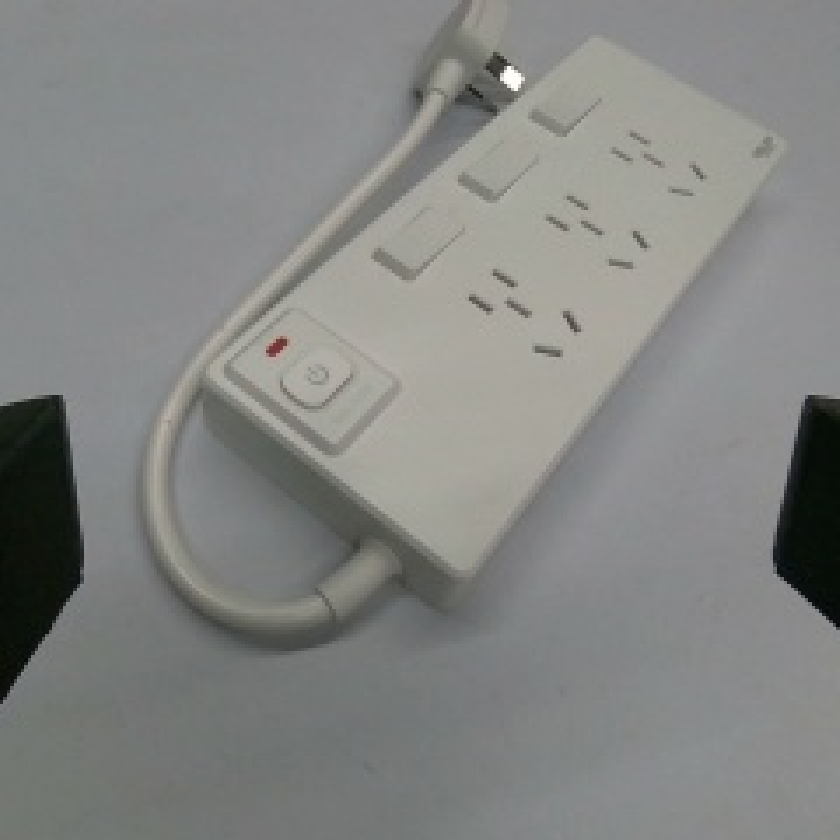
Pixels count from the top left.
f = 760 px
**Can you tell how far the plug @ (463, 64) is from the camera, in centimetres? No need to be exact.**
27

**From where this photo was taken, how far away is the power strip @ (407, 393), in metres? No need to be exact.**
0.20

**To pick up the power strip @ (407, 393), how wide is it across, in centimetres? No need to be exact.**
8

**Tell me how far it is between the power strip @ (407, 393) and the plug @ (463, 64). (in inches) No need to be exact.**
6

